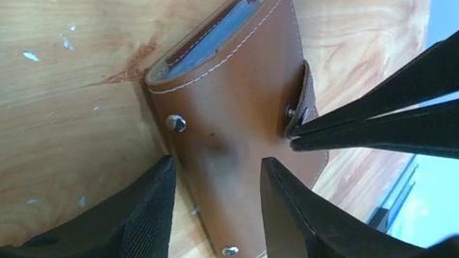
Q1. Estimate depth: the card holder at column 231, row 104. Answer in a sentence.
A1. The z-distance from the camera to the card holder is 14.5 cm.

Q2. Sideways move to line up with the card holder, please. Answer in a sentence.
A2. Measured left/right from the fingertips, the card holder sits 0.5 cm to the right.

